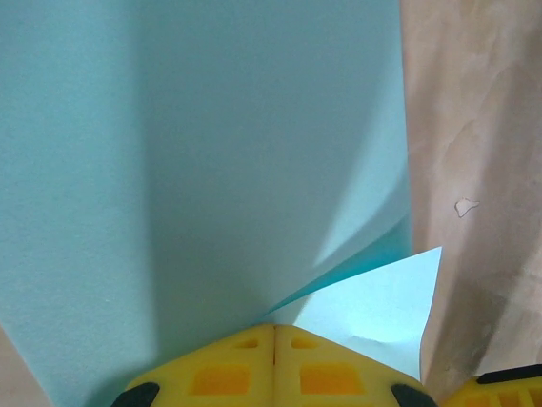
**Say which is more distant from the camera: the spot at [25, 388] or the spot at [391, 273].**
The spot at [391, 273]

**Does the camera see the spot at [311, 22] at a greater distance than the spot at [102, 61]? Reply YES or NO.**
YES

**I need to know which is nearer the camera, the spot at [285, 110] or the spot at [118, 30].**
The spot at [118, 30]

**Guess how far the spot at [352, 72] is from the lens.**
9.3 cm

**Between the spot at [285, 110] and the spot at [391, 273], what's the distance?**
6.5 cm

